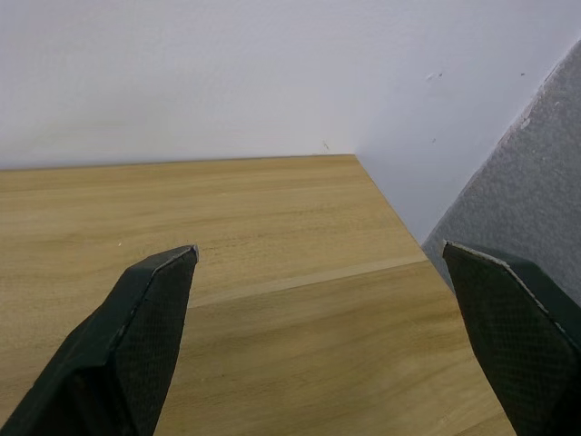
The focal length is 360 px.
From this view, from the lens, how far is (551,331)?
0.062 m

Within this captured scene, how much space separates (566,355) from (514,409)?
2.1 cm

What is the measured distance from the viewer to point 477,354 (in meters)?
0.086

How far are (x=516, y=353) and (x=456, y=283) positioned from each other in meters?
0.027

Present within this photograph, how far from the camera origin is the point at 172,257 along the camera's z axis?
0.282 feet

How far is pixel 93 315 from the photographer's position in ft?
0.214

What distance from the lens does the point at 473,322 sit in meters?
0.087

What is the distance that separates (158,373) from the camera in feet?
0.241

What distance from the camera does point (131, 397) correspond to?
6.3cm

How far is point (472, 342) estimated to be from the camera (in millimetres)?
88

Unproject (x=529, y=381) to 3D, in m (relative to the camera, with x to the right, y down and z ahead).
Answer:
(0.046, 0.032, 0.068)

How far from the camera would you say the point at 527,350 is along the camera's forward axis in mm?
68

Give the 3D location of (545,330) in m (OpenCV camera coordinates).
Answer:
(0.046, 0.021, 0.063)

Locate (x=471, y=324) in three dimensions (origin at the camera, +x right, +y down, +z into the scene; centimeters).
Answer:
(4.5, 2.7, 8.8)
